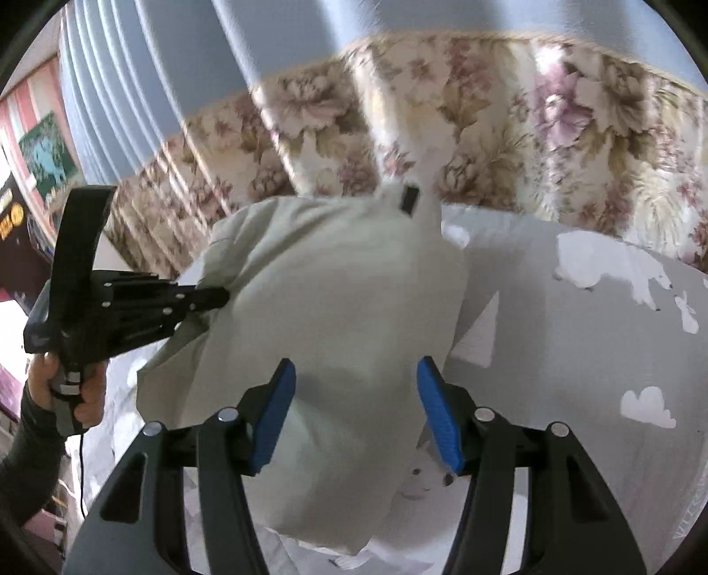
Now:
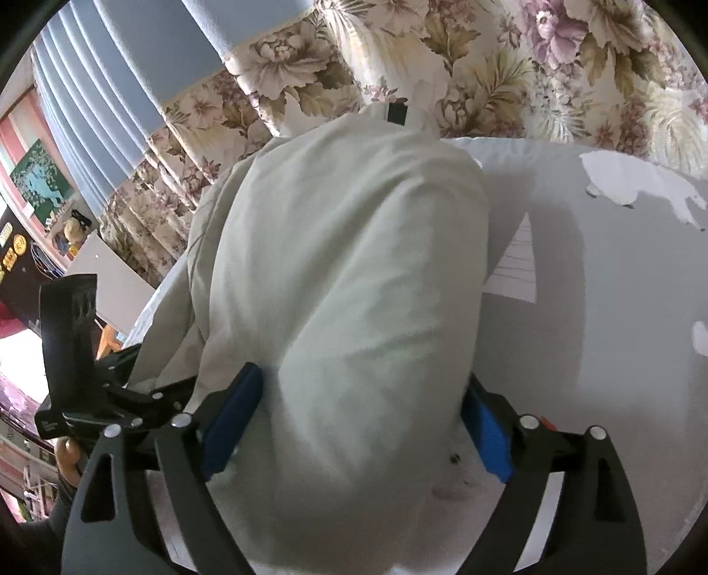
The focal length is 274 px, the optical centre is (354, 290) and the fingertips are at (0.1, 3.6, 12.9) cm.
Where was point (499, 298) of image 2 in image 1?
[459, 363]
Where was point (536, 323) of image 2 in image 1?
[484, 386]
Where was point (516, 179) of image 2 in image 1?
[496, 256]
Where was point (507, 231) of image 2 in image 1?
[477, 306]
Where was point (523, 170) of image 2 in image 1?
[504, 246]
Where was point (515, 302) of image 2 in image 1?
[471, 366]
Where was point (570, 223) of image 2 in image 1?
[531, 303]
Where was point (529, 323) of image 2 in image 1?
[478, 386]
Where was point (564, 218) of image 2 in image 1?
[529, 296]
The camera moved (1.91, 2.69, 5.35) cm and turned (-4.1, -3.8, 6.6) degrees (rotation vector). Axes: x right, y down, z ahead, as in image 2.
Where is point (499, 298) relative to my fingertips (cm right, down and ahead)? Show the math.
In image 1: (459, 363)
Lens distortion: too large to triangulate
Estimated depth ≈ 14.7 cm
Right of the camera ≈ 8.6 cm
Down from the camera ≈ 0.5 cm
From the fingertips = (right, down, depth) − fingertips = (8.6, 0.5, 14.7) − (0.1, 3.6, 12.9) = (8.5, -3.1, 1.8) cm
Would closing now pinch that exact spot? no
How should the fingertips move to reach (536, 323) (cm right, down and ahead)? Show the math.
In image 1: (484, 386)
Lens distortion: too large to triangulate
Estimated depth ≈ 12.6 cm
Right of the camera ≈ 10.0 cm
Down from the camera ≈ 1.8 cm
From the fingertips = (right, down, depth) − fingertips = (10.0, 1.8, 12.6) − (0.1, 3.6, 12.9) = (9.9, -1.8, -0.3) cm
Would closing now pinch that exact spot? no
